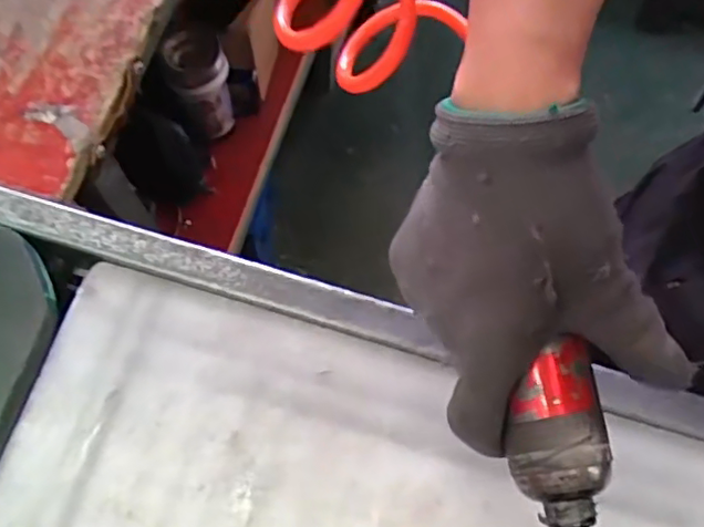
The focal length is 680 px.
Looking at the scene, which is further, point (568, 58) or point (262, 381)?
point (262, 381)

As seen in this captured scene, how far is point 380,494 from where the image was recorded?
35.5 centimetres

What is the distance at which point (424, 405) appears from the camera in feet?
1.224

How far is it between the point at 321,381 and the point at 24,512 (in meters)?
0.164

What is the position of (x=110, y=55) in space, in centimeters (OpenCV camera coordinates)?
(-15.8, -13.6, 44.5)

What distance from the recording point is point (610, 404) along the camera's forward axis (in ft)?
1.217

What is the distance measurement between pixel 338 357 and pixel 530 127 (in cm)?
18.6

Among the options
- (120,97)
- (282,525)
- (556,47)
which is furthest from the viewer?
(120,97)

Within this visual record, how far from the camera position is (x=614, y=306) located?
0.259 m

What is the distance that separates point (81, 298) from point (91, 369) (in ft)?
0.135

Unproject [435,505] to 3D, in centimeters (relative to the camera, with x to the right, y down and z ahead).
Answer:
(4.4, 12.6, 35.4)

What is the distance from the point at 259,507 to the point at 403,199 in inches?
39.10

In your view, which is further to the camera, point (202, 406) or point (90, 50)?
point (90, 50)

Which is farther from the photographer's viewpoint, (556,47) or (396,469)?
(396,469)

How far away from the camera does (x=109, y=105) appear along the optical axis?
438 mm

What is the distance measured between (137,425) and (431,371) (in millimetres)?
161

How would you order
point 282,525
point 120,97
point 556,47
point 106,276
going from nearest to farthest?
point 556,47 < point 282,525 < point 106,276 < point 120,97

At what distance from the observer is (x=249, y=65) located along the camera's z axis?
0.877 metres

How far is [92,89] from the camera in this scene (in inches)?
17.17

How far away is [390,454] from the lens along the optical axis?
0.363 meters

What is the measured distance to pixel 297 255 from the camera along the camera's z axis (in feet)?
4.045

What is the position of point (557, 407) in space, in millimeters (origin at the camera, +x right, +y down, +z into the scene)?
(80, 57, 266)

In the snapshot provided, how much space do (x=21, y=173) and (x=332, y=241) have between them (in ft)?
2.817
